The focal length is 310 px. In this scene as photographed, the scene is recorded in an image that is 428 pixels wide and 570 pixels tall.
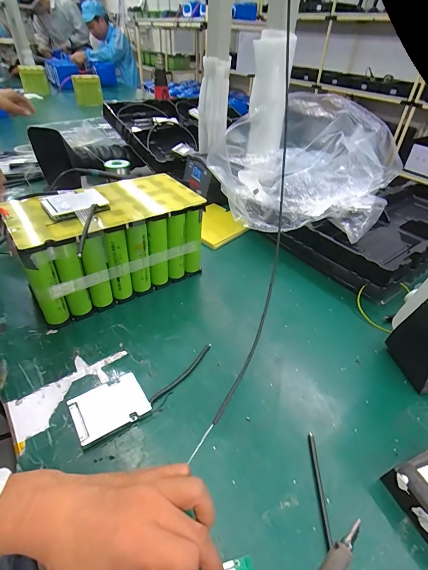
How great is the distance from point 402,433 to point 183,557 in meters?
0.29

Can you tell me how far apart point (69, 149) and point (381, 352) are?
2.866 ft

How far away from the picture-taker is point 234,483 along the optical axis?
31.5cm

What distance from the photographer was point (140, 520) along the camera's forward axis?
0.716ft

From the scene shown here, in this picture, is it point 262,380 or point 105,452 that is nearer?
point 105,452

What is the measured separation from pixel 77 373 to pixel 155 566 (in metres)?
0.25

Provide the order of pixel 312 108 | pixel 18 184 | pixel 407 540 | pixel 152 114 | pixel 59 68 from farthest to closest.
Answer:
pixel 59 68 > pixel 152 114 > pixel 18 184 > pixel 312 108 > pixel 407 540

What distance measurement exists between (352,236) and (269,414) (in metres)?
0.38

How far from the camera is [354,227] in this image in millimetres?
586

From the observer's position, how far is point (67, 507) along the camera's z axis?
234 mm

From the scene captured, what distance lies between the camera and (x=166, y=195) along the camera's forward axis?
51.1cm

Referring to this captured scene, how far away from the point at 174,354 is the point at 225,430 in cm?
12.5

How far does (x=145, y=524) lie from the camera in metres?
0.22

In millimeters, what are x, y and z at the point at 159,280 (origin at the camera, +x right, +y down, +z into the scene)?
(-95, -8, 539)

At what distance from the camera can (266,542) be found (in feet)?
0.92

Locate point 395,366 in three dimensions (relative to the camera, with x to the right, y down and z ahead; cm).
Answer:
(26.0, 11.6, 44.0)

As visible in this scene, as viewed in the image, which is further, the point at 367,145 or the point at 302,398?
the point at 367,145

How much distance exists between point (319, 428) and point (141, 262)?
33.7 cm

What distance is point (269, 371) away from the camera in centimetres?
42.1

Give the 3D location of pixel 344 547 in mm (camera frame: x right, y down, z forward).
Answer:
(82, 165, 194)

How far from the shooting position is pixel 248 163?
1.944 ft

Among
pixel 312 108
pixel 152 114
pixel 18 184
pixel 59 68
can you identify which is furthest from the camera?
pixel 59 68

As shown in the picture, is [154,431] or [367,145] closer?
[154,431]
